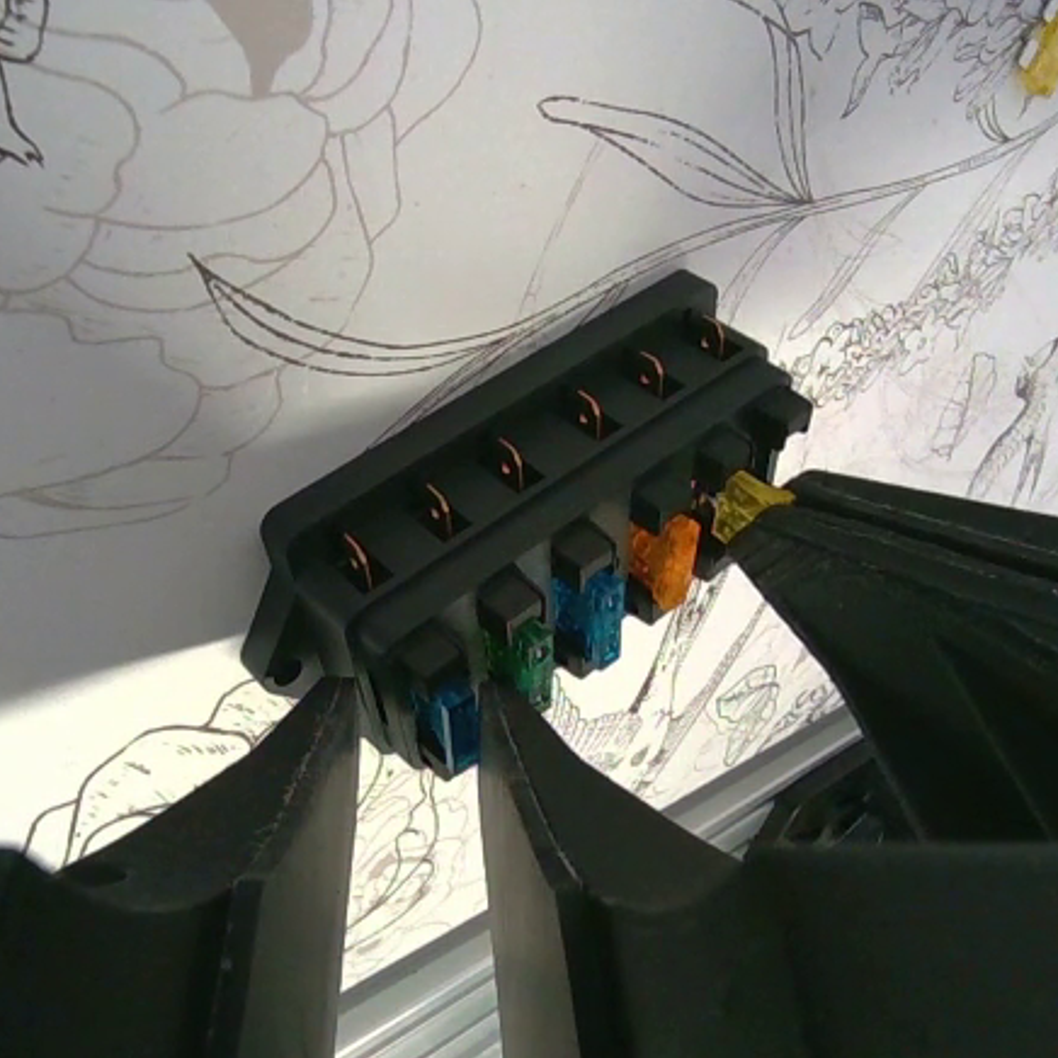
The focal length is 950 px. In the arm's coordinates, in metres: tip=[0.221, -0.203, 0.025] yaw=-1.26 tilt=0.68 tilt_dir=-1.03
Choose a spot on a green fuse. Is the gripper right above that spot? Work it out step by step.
Green fuse: at (525, 663)
Spot straight below the gripper: (386, 698)
Gap right in the image ~ 0.019 m
Gap up in the image ~ 0.004 m
Image right, in the arm's axes = (cos(yaw), sin(yaw)) = (cos(-1.26), sin(-1.26)) = (0.306, -0.952)
Image up, in the arm's axes = (-sin(yaw), cos(yaw)) = (0.952, 0.306)
Move = gap right * image right + gap up * image up = 0.019 * (0.306, -0.952) + 0.004 * (0.952, 0.306) = (0.010, -0.017) m
Goal = tip + move = (0.221, -0.203) + (0.010, -0.017) = (0.231, -0.220) m
Distance to move = sqrt(0.010**2 + (-0.017)**2) = 0.01972 m
Lined up (within 0.02 m)? 0.01972 < 0.02, so yes
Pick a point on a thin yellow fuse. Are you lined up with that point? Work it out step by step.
Thin yellow fuse: at (746, 496)
Spot straight below the gripper: (386, 698)
Gap right in the image ~ 0.068 m
Gap up in the image ~ 0.016 m
Image right, in the arm's axes = (cos(yaw), sin(yaw)) = (cos(-1.26), sin(-1.26)) = (0.306, -0.952)
Image up, in the arm's axes = (-sin(yaw), cos(yaw)) = (0.952, 0.306)
Move = gap right * image right + gap up * image up = 0.068 * (0.306, -0.952) + 0.016 * (0.952, 0.306) = (0.036, -0.060) m
Goal = tip + move = (0.221, -0.203) + (0.036, -0.060) = (0.257, -0.263) m
Distance to move = sqrt(0.036**2 + (-0.060)**2) = 0.070 m
Lined up (within 0.02 m)? 0.070 >= 0.02, so no
